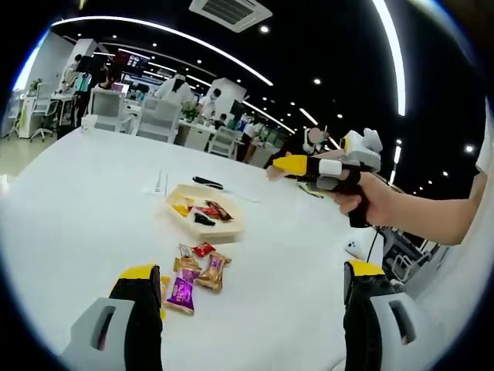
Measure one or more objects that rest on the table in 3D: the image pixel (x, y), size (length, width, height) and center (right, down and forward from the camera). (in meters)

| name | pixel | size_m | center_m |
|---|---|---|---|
| purple wrapped candy | [181, 299] | [0.072, 0.037, 0.018] | [-0.093, 0.149, 0.190] |
| gold wrapped candy | [211, 277] | [0.078, 0.040, 0.023] | [-0.056, 0.144, 0.250] |

